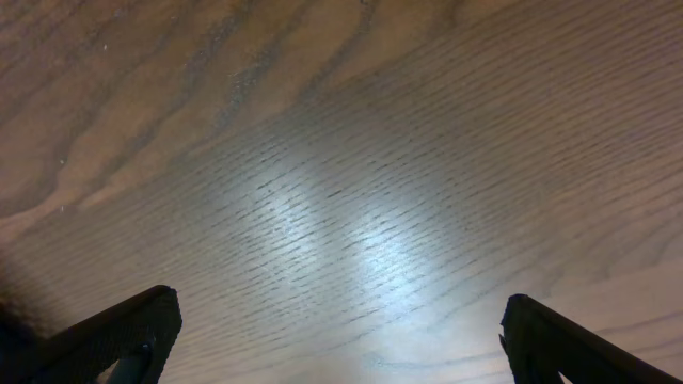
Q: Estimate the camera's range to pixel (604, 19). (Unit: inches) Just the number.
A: 5.8
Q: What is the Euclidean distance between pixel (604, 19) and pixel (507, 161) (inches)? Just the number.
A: 2.8
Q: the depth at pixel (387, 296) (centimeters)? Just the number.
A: 22.2
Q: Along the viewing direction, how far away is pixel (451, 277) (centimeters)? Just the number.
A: 21.4
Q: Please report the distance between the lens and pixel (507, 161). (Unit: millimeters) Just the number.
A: 178
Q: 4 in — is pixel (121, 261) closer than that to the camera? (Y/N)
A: N
